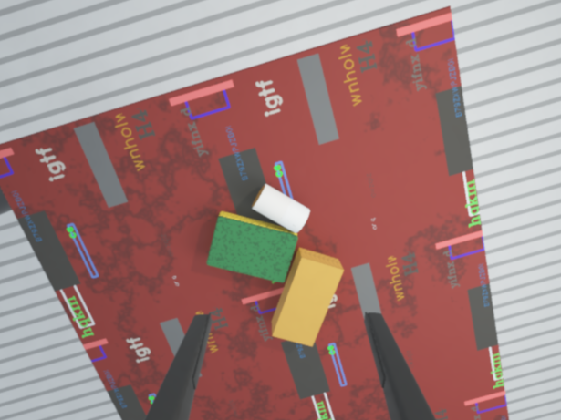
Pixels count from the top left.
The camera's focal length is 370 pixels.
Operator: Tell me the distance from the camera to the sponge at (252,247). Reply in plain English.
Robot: In camera coordinates, the sponge at (252,247) has a depth of 0.439 m.
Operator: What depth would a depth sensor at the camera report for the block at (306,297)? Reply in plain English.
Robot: The block at (306,297) sits 0.451 m from the camera.
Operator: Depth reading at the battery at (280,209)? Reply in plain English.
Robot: The range from the camera to the battery at (280,209) is 0.420 m.
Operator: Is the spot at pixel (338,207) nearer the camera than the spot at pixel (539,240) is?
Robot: yes
